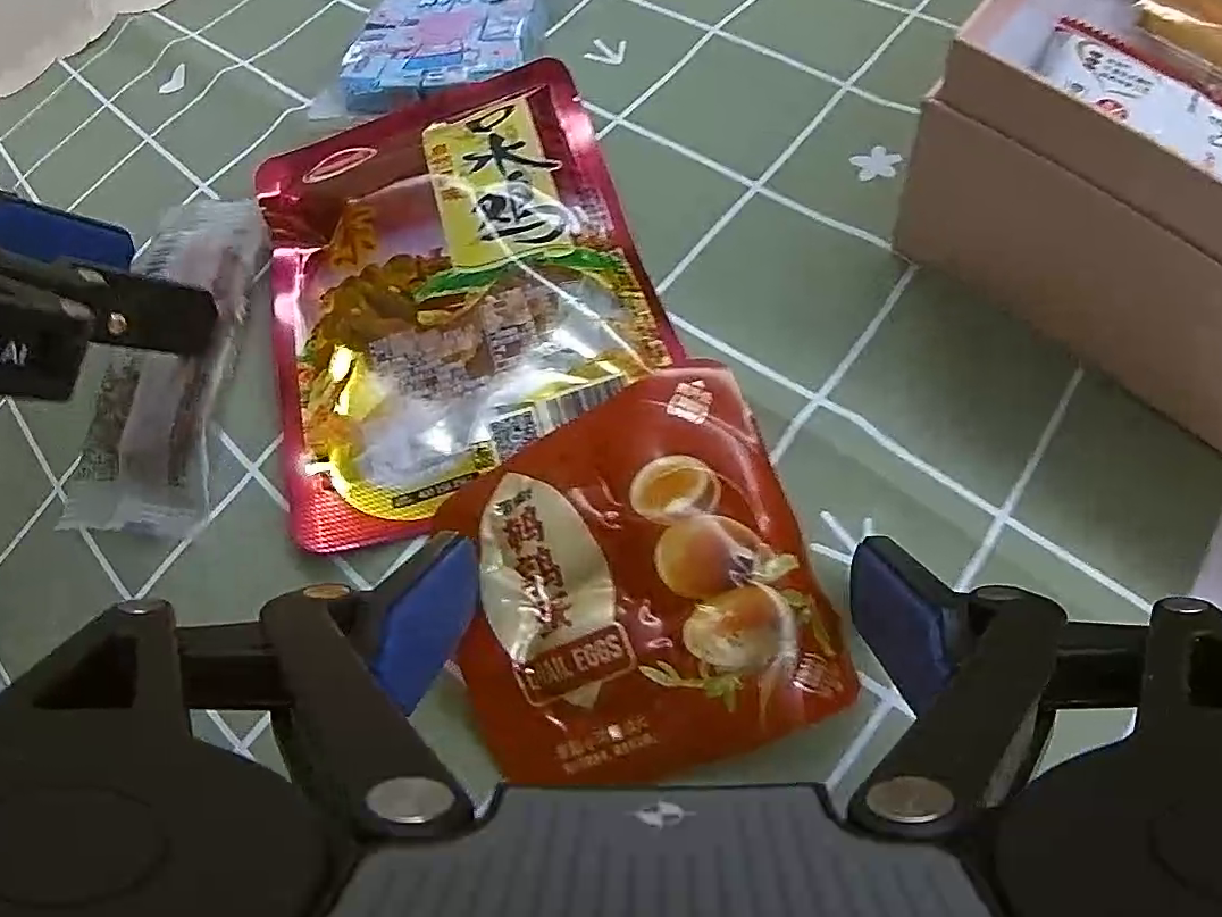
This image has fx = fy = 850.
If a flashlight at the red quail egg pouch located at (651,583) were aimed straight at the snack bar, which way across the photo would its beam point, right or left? left
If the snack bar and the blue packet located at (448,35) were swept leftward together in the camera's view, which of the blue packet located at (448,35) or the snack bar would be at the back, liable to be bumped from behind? the blue packet
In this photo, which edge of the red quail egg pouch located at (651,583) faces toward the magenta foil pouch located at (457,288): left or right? left
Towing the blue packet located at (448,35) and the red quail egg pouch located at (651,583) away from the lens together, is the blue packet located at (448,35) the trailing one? no
